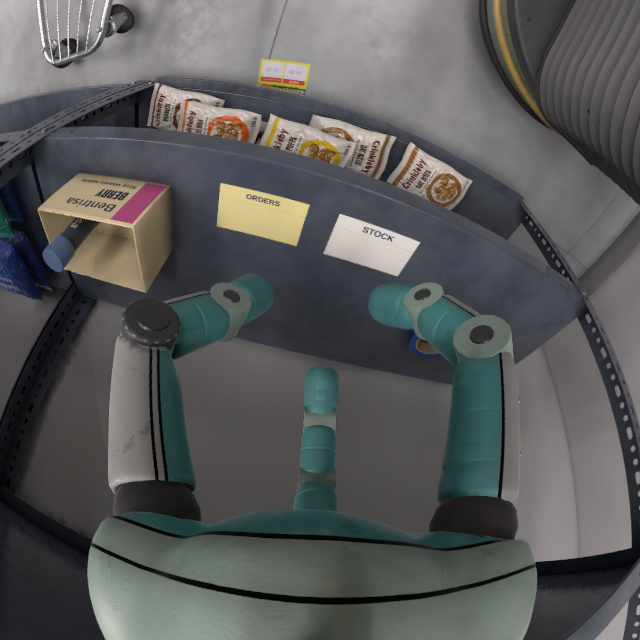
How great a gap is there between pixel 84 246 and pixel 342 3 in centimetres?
75.0

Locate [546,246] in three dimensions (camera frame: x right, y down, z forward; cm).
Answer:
(61.5, -20.0, 60.3)

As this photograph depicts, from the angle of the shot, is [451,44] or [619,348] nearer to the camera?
[451,44]

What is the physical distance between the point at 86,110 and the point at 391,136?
669mm

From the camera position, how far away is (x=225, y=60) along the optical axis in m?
0.49

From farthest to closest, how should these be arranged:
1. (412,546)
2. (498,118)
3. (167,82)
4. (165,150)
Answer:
(498,118) → (167,82) → (165,150) → (412,546)

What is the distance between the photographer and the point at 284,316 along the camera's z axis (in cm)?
57.0

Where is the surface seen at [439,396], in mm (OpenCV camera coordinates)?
(339, 217, 756)

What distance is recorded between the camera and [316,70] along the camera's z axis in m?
0.52

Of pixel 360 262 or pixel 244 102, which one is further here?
pixel 244 102

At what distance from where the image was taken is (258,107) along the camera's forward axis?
55.0 cm

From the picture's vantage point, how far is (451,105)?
54.7cm

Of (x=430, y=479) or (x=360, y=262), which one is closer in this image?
(x=360, y=262)

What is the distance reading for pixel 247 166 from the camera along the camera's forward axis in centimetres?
32.9

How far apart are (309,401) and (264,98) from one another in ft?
2.27

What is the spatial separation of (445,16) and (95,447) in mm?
1223

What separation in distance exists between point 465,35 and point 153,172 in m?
0.75

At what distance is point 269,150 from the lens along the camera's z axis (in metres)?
0.34

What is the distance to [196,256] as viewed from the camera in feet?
1.51

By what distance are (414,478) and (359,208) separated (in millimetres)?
599

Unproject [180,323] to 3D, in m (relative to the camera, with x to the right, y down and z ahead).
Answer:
(-0.040, 0.001, 0.077)

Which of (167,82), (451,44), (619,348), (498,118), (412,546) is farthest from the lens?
(619,348)

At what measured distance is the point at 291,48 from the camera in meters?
0.48
